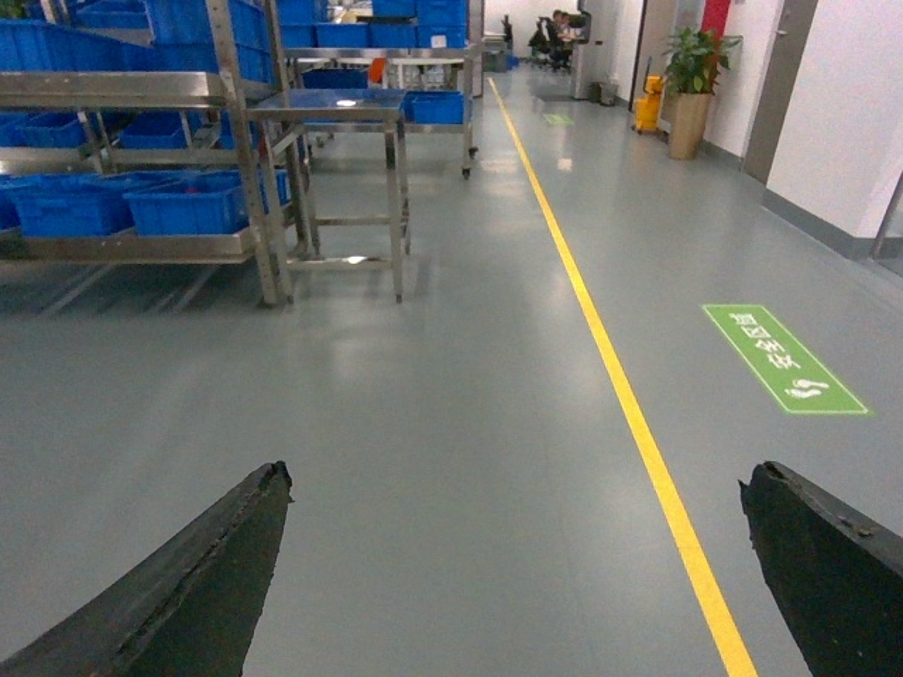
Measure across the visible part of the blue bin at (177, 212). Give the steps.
Physical size ≈ 38.9 cm
Opposite edges: (136, 223), (243, 197)
Apparent size = sqrt((243 - 136)^2 + (223 - 197)^2) = 110 px
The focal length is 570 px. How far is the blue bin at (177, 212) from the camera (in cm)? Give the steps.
Depth = focal length * physical size / apparent size = 570 * 38.9 / 110 = 201.6 cm
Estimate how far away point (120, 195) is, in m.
2.198
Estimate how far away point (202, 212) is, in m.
2.056
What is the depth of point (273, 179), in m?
2.158
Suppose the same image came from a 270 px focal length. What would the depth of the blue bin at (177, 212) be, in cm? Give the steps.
Depth = focal length * physical size / apparent size = 270 * 38.9 / 110 = 95.5 cm
